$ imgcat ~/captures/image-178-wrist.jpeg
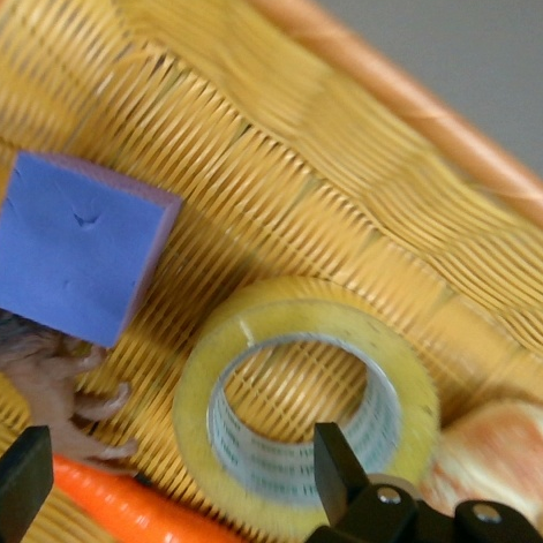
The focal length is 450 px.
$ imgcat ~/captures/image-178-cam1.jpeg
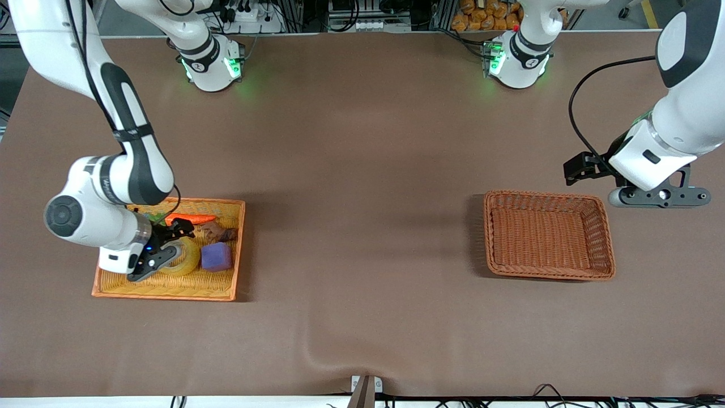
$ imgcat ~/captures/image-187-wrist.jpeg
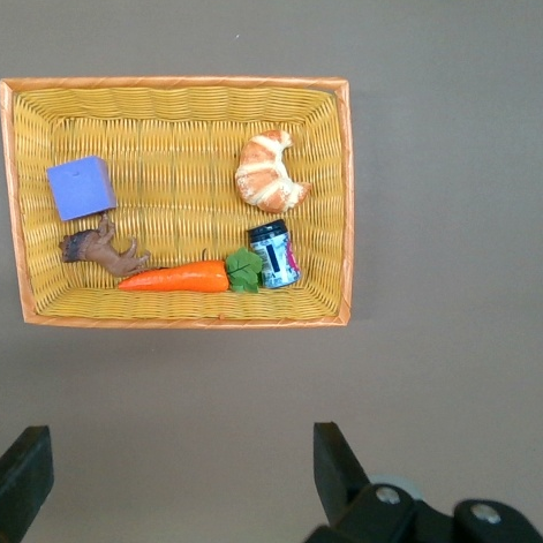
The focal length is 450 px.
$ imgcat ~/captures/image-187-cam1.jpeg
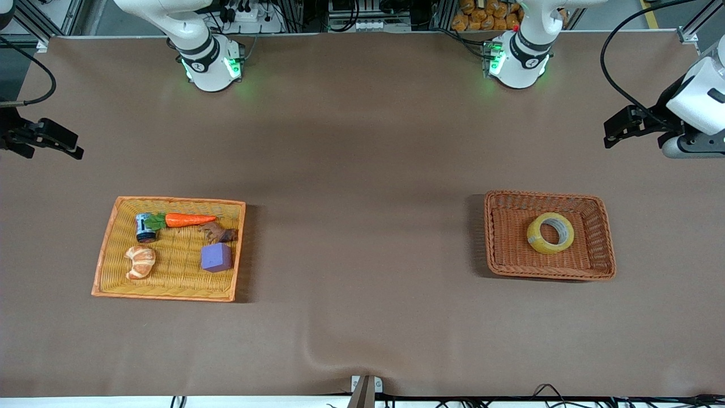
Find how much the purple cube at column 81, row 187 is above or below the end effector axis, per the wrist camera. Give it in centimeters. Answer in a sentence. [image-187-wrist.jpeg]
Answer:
In the wrist camera image, the vertical offset of the purple cube at column 81, row 187 from the gripper's pointing line is 11 cm up.
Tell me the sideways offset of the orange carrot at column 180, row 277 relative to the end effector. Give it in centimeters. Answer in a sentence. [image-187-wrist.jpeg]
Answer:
For the fingers to line up with the orange carrot at column 180, row 277, the hand should shift 3 cm left.
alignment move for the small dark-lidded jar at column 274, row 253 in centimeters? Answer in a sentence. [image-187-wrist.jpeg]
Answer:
The planar move that aligns the end effector with the small dark-lidded jar at column 274, row 253 is 9 cm right and 3 cm up.
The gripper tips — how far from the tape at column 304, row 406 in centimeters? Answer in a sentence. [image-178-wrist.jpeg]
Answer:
From the fingertips, the distance to the tape at column 304, row 406 comes to 9 cm.
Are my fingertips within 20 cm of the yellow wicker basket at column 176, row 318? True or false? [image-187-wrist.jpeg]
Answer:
false
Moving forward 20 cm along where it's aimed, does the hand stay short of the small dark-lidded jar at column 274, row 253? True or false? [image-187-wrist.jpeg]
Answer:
true
